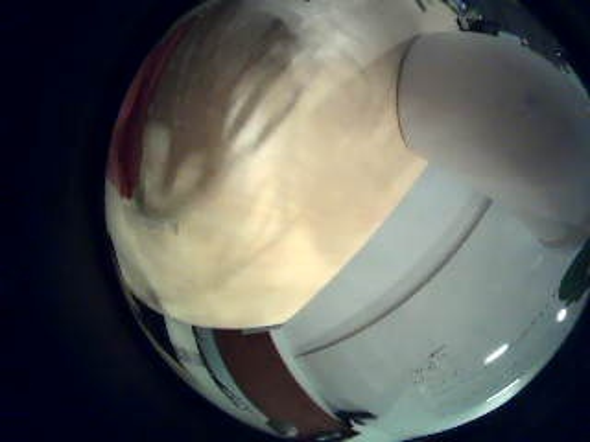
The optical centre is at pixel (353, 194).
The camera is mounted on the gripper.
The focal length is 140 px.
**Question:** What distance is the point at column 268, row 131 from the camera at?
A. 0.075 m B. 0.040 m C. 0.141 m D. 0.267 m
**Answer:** A.

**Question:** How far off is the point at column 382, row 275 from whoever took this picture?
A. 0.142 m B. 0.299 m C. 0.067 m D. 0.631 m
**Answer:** D.

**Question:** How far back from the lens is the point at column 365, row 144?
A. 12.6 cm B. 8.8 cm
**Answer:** A.

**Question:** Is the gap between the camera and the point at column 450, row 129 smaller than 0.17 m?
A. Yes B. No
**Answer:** A.

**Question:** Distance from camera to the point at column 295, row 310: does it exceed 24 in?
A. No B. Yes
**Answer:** A.

